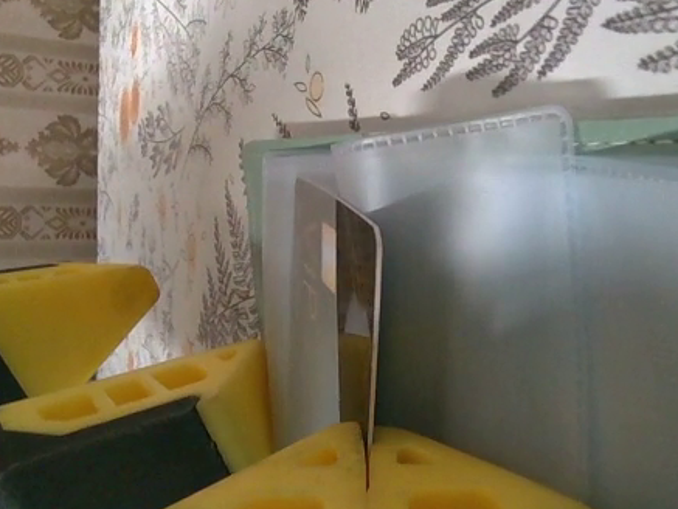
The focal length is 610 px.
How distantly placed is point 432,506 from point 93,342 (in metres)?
0.184

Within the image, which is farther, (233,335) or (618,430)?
(233,335)

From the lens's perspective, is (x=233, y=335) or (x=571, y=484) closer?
(x=571, y=484)

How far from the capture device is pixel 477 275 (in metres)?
0.090

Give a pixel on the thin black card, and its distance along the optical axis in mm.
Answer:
(343, 303), 107 mm

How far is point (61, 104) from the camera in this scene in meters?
0.581

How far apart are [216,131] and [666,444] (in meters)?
0.187

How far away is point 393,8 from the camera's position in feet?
0.381

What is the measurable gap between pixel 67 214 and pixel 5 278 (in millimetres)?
407

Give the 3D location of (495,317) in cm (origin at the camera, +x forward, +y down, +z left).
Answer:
(8.7, 0.9, -2.3)

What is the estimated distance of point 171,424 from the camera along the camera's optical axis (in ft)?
0.384

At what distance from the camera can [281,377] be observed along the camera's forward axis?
13.7 cm

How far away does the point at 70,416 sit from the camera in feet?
0.404

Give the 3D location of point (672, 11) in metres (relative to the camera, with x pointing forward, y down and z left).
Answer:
(0.066, -0.027, -0.038)

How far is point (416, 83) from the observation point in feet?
0.360

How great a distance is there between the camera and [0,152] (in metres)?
0.560

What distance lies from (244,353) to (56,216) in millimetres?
509

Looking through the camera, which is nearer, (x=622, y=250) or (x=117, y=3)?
(x=622, y=250)
